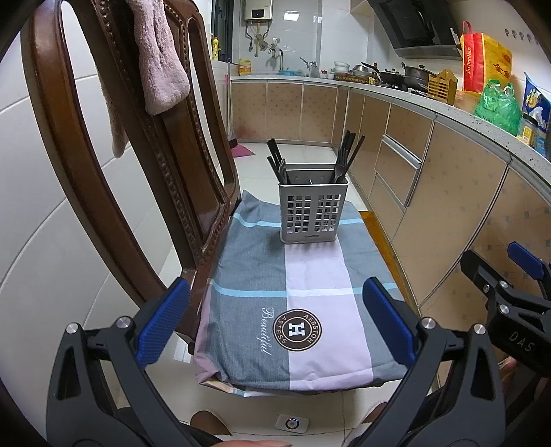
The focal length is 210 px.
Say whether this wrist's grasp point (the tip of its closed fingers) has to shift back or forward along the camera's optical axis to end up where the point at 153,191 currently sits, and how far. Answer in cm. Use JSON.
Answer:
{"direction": "forward", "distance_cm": 12.0}

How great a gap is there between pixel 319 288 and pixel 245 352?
186mm

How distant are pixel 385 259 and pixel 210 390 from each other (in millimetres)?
691

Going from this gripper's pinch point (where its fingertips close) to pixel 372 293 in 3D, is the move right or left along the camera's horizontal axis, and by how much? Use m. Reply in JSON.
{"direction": "right", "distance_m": 0.046}

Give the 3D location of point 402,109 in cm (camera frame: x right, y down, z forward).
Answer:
(63.4, -54.1, 81.6)

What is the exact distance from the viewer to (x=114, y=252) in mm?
153

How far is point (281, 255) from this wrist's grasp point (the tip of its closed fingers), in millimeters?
335

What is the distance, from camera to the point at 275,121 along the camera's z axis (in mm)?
2166

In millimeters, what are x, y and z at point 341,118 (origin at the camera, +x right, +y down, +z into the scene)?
(648, -981, 1844)

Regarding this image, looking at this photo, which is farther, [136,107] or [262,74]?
[262,74]

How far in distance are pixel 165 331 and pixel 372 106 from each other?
4.928 feet

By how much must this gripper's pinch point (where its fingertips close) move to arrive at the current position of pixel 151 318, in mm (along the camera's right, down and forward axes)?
(-51, 6, -62)

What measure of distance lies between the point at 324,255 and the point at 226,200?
0.25 m

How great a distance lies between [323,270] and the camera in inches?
16.77

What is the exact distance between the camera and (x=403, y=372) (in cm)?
23.0

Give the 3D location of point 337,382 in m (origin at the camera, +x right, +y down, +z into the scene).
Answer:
(0.095, 0.254, 0.242)

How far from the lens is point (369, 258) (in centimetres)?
43.8

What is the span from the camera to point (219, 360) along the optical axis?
27.1 cm

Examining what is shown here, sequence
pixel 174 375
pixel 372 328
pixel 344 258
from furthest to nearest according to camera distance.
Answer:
pixel 174 375 → pixel 344 258 → pixel 372 328

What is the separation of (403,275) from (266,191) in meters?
1.03

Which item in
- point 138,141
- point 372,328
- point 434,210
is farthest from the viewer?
point 434,210

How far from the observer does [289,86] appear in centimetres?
189.8

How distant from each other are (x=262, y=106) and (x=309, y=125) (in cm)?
56.3

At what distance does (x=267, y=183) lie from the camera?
1585mm

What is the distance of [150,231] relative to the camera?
0.82m

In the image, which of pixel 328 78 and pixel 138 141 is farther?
pixel 328 78

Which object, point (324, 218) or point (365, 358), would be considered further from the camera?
point (324, 218)
